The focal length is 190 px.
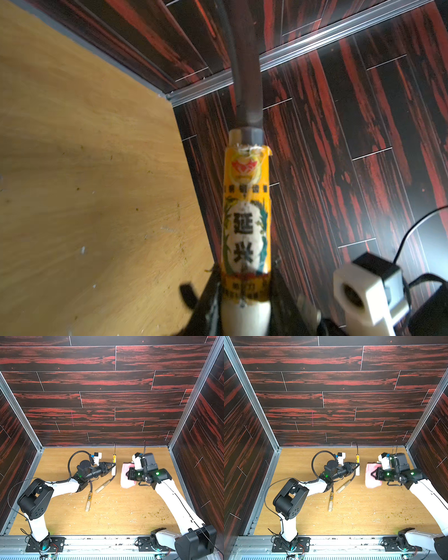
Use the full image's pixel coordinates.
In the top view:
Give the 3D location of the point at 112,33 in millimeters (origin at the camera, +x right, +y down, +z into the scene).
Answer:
(-206, -235, 377)

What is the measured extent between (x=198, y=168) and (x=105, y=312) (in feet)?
1.40

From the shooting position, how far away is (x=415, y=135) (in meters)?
0.48

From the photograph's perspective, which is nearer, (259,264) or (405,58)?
(259,264)

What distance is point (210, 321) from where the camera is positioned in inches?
2.21

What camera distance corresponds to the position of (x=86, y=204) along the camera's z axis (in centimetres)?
27.9

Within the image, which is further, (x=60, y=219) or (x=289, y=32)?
(x=289, y=32)

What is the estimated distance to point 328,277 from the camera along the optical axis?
54.2 centimetres

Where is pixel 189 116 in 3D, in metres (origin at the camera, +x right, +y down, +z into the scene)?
(-0.110, -0.160, 0.650)

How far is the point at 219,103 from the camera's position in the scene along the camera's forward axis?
0.63m

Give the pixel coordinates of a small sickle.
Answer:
(247, 218)

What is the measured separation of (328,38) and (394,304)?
2.088 ft

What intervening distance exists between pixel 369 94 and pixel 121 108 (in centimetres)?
64.8

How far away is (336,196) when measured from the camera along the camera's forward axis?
0.54 meters

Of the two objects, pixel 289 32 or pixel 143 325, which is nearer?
pixel 143 325

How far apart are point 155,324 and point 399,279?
0.35m

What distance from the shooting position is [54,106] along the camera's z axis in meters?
0.28

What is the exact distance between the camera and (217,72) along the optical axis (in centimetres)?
59.2
